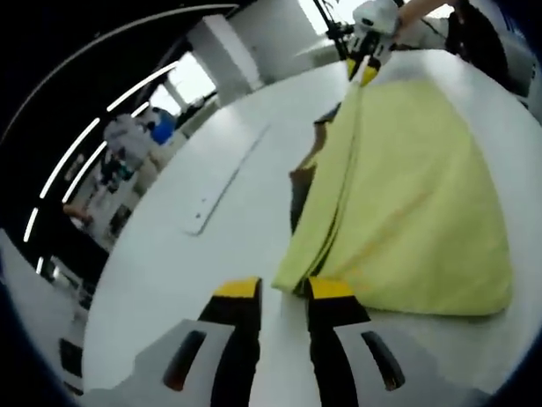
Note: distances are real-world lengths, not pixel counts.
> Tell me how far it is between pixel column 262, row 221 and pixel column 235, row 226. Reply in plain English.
I'd say 4.0 cm.
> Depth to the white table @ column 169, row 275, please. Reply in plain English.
Roughly 23.1 cm from the viewpoint.
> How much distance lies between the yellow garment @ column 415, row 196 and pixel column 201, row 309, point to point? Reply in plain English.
Straight line: 22.8 cm.
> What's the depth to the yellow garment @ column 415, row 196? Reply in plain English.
Close to 11.6 cm.
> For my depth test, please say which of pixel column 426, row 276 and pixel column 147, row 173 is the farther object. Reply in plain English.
It would be pixel column 147, row 173.
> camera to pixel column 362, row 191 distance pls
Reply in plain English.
It's about 14.9 cm away.
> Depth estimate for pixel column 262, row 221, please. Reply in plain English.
Estimated at 20.2 cm.
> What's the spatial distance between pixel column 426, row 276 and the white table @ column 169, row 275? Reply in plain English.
It comes to 29.5 cm.
